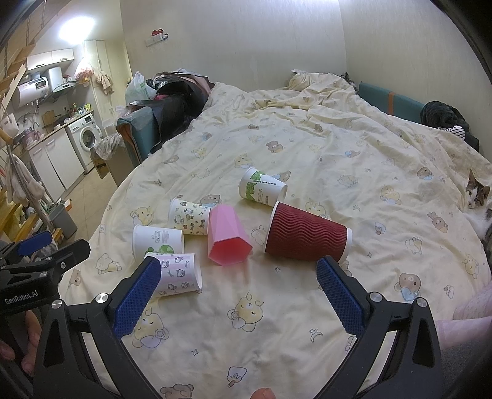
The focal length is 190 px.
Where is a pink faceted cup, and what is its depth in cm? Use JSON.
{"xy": [226, 238], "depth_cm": 26.8}
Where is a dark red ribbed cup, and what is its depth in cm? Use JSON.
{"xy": [304, 238], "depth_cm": 25.7}
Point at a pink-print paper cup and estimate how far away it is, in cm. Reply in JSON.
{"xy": [180, 273], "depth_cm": 22.6}
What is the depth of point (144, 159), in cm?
64.5
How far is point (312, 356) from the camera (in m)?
0.158
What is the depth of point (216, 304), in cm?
24.0
